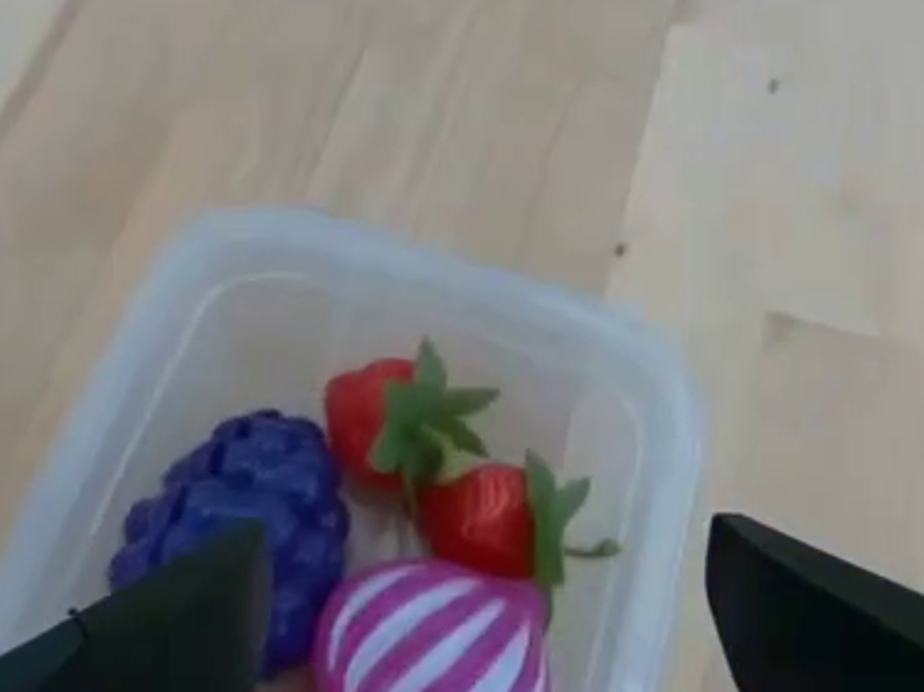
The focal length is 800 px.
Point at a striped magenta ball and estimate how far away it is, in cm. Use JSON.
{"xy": [432, 666], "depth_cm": 14.7}
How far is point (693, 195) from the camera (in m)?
0.247
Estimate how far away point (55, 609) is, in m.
0.164
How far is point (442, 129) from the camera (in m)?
0.252
